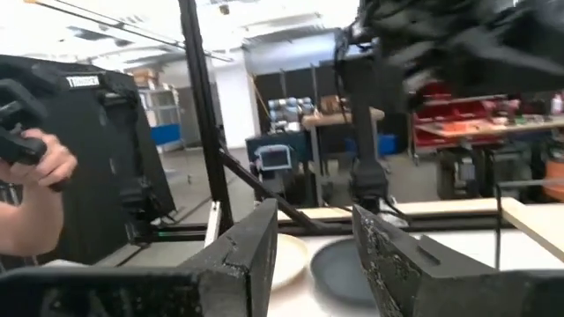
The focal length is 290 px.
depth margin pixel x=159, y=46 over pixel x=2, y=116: 4.21 m
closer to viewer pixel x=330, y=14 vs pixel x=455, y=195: pixel x=455, y=195
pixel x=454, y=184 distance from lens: 2.58 m
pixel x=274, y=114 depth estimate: 2.83 m
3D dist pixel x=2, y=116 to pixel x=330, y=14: 4.92 m
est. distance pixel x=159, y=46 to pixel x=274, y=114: 2.92 m
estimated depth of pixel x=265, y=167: 2.74 m
